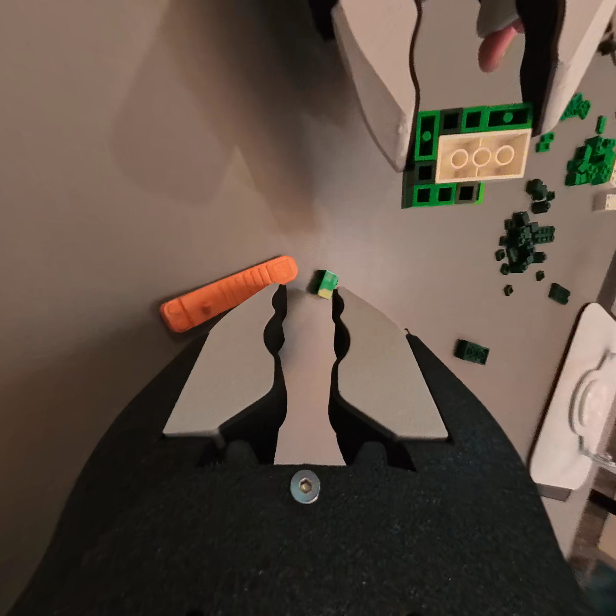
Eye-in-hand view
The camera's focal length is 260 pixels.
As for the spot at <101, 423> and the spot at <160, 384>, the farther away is the spot at <101, 423>.
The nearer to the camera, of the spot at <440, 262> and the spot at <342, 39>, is the spot at <342, 39>.
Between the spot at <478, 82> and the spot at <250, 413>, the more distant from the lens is the spot at <478, 82>.
